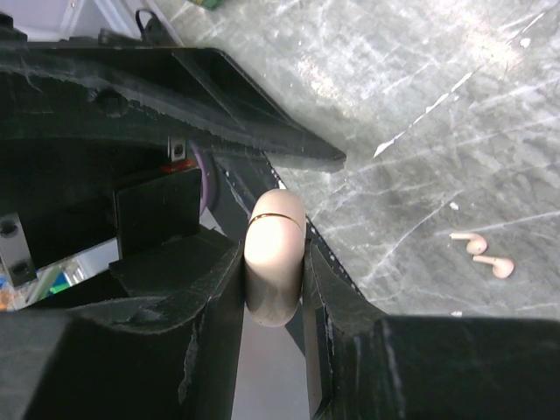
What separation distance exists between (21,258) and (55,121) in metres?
0.07

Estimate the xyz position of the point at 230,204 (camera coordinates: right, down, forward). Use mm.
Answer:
(-74, -5, 456)

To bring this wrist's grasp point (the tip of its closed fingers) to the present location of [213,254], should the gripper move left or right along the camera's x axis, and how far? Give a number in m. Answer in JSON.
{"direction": "left", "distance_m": 0.034}

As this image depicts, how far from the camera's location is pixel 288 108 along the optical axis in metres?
0.40

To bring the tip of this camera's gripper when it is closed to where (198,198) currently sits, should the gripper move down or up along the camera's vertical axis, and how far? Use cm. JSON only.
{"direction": "up", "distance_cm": 2.4}

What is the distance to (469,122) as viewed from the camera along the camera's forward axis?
0.991 feet

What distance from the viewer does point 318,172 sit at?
38.7 cm

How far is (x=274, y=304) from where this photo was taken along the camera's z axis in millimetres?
126

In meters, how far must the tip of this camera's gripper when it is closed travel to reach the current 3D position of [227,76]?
0.08

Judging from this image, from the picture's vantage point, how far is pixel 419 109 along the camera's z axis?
1.055 ft

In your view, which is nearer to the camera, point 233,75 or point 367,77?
point 233,75

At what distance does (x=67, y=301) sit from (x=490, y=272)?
325mm

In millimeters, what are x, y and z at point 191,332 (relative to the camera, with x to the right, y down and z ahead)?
(-17, 22, 62)

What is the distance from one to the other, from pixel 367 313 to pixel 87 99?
0.10 metres

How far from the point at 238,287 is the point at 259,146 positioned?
0.05 meters

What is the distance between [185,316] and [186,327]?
0.01 meters

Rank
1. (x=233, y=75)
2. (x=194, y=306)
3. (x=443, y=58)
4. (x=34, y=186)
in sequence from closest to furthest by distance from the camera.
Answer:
(x=194, y=306)
(x=34, y=186)
(x=233, y=75)
(x=443, y=58)

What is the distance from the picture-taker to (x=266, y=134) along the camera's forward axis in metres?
0.12

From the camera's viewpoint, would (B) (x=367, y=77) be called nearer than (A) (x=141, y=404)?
No

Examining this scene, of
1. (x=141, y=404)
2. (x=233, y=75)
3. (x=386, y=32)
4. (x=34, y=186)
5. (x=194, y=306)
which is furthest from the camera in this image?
(x=386, y=32)

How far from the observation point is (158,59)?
0.14 m

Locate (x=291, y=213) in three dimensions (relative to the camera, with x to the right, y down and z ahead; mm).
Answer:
(2, 2, 128)

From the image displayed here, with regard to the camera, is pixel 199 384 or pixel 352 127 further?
pixel 352 127

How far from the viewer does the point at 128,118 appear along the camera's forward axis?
0.11 meters

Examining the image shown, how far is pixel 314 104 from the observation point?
14.85 inches

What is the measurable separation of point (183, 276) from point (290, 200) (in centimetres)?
6.9

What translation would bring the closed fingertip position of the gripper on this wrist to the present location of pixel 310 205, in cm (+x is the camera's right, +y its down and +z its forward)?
(3.3, -2.2, 25.0)
